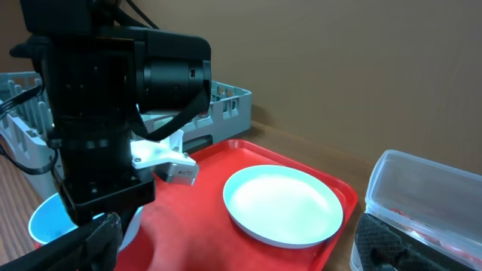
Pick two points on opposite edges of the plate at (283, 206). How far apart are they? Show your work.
Real span ≈ 18.0 cm
Edge pixels: (223, 191), (342, 221)
Span in pixels = √((342 - 223)² + (221 - 191)²) = 123 px
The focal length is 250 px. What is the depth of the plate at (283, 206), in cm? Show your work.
Depth = focal length × real span / span in pixels = 250 × 18.0 / 123 = 36.6 cm
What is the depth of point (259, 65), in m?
0.69
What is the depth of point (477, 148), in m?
0.46
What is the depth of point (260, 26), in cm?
65.2
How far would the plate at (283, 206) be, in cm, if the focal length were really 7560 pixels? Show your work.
Depth = focal length × real span / span in pixels = 7560 × 18.0 / 123 = 1106.3 cm
